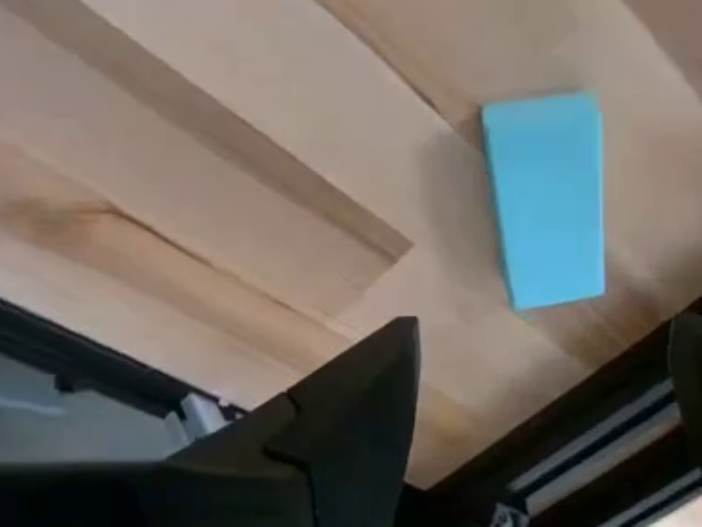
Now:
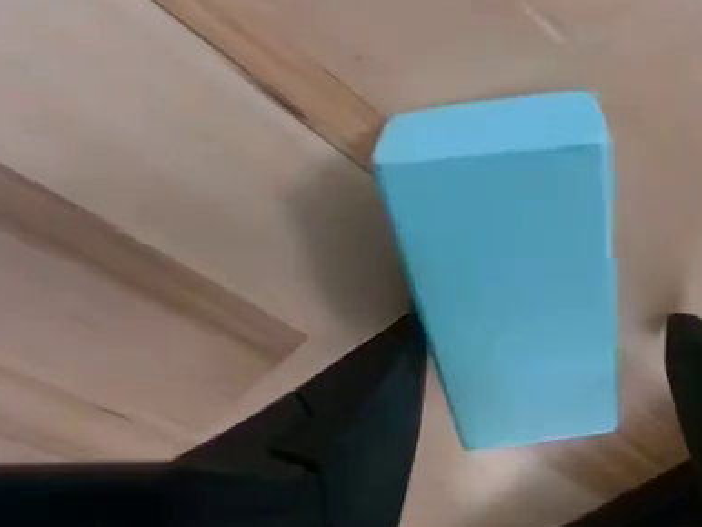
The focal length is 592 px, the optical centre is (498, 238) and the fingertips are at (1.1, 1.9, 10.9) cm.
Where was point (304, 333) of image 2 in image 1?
[413, 241]
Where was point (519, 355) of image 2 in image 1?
[549, 240]
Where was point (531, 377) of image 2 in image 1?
[555, 255]
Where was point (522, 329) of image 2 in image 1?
[552, 224]
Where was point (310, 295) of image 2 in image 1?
[420, 214]
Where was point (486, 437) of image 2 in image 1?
[526, 297]
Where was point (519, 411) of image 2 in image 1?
[547, 280]
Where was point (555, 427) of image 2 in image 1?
[568, 292]
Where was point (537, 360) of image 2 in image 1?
[559, 244]
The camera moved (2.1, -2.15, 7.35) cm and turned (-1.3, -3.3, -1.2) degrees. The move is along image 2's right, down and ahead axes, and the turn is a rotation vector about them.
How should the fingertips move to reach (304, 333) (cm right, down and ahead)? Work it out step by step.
Match in image 1: (413, 241)
Lens distortion: small
Without the rotation = (413, 241) rotated by (1.3, 3.3, 1.2) degrees = (448, 226)
Parallax in x = 448 − 304 = 144 px
Pixels from centre = 448 − 498 = -50 px
Depth = (focal length × move right − pixels from centre × move ahead) ÷ parallax = (592 × 2.1 − (-50) × 7.35) ÷ 144 = (1243.2 − (-367.5)) ÷ 144 = 1610.7 ÷ 144 = 11.2 cm
Right of the camera = (x − centre x) × depth ÷ focal length = (304 − 498) × 11.2 ÷ 592 = -3.7 cm
Down from the camera = (y − centre y) × depth ÷ focal length = (333 − 238) × 11.2 ÷ 592 = 1.8 cm
Offset = (right, down, depth) − fingertips = (-3.7, 1.8, 11.2) − (1.1, 1.9, 10.9) = (-4.8, -0.1, 0.3) cm
If I closed now, would that point be between the fingertips? maybe
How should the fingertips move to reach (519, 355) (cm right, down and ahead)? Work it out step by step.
Match in image 1: (549, 240)
Lens distortion: small
Without the rotation = (549, 240) rotated by (1.3, 3.3, 1.2) degrees = (584, 228)
Parallax in y = 228 − 355 = -127 px
Pixels from centre = 228 − 238 = -10 px
Depth = (focal length × move down − pixels from centre × move ahead) ÷ parallax = (592 × (-2.15) − (-10) × 7.35) ÷ (-127) = (-1272.8 − (-73.5)) ÷ (-127) = -1199.3 ÷ (-127) = 9.4 cm
Right of the camera = (x − centre x) × depth ÷ focal length = (519 − 498) × 9.4 ÷ 592 = 0.3 cm
Down from the camera = (y − centre y) × depth ÷ focal length = (355 − 238) × 9.4 ÷ 592 = 1.9 cm
Offset = (right, down, depth) − fingertips = (0.3, 1.9, 9.4) − (1.1, 1.9, 10.9) = (-0.8, 0.0, -1.5) cm
If I closed now, would that point be between the fingertips? yes
